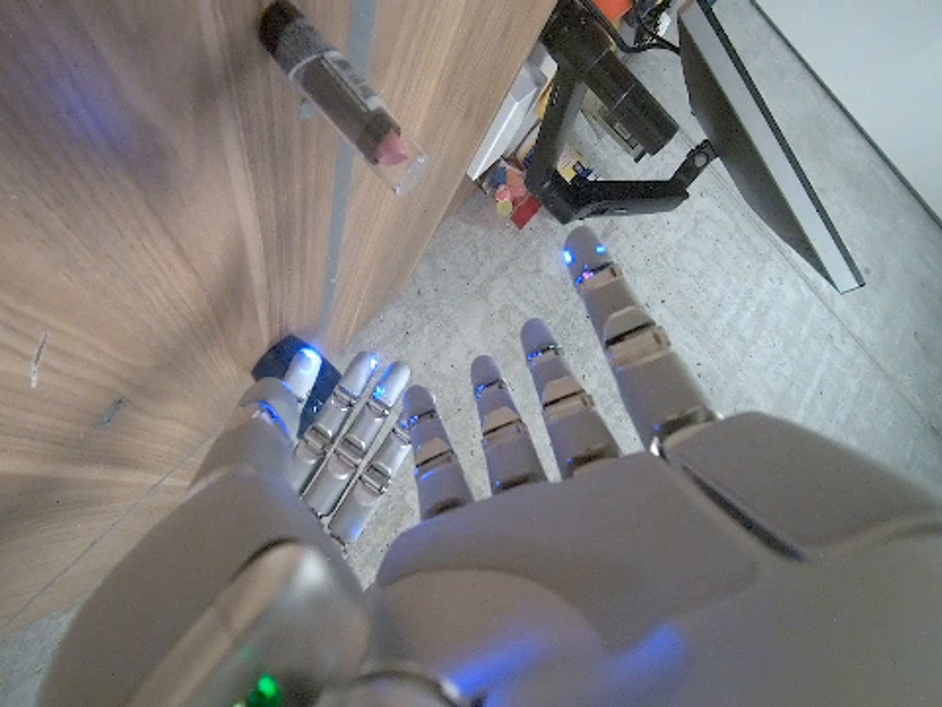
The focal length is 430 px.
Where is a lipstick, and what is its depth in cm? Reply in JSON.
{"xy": [342, 95], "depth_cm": 16.2}
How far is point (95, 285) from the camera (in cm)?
18.9
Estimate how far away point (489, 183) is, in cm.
87.2
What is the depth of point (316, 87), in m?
0.163
